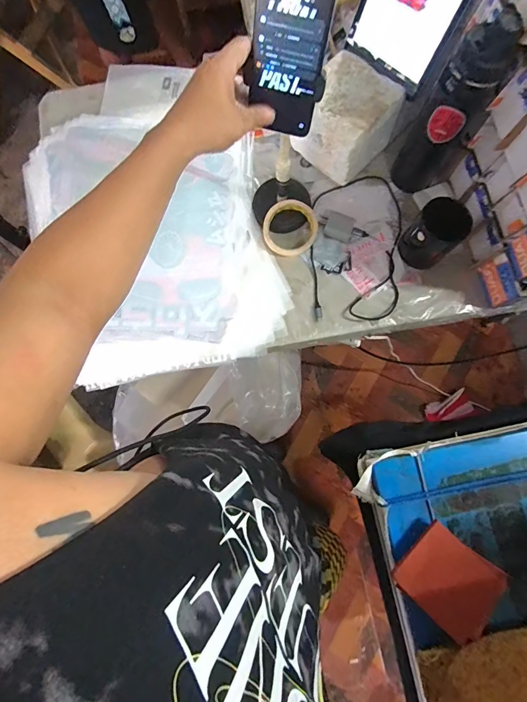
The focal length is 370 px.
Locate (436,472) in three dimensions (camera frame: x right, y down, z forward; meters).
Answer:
(0.197, 0.139, 0.418)

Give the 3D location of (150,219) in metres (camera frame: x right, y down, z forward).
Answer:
(-0.116, -0.135, 0.376)

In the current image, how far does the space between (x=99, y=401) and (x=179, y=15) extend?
5.086ft

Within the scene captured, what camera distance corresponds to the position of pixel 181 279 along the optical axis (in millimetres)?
646

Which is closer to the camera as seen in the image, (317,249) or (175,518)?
(175,518)

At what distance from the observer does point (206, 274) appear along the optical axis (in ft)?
2.12

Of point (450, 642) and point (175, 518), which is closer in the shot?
point (175, 518)

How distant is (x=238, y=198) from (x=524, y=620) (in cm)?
72.1

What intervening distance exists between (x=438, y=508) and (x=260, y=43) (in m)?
0.53

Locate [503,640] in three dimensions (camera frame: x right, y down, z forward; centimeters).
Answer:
(24.7, 29.7, 37.6)

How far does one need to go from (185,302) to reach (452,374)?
1140 millimetres

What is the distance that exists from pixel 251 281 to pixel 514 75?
17.75 inches

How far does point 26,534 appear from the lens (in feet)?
0.50

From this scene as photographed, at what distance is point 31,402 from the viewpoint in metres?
0.22

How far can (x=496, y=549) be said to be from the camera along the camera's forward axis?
0.40 meters

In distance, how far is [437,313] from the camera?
0.65 metres

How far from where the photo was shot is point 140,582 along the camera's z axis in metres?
0.17

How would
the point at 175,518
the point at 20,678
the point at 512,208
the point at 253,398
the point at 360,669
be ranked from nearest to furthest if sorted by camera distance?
1. the point at 20,678
2. the point at 175,518
3. the point at 512,208
4. the point at 253,398
5. the point at 360,669

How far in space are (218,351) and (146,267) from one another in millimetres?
198

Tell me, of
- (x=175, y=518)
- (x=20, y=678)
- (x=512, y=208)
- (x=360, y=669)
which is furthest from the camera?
(x=360, y=669)

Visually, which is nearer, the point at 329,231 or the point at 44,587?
the point at 44,587

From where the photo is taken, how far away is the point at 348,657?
1227mm

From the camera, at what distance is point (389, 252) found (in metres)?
0.65
